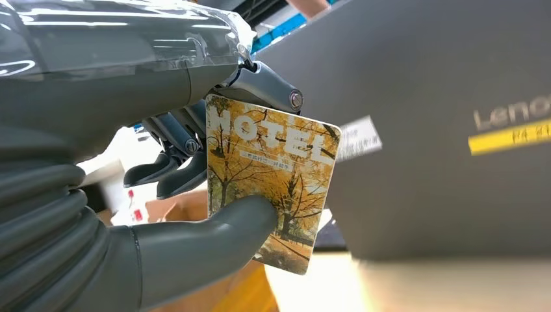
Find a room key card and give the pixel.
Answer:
(269, 188)

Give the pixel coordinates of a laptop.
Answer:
[442, 130]

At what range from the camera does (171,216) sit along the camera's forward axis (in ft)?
1.028
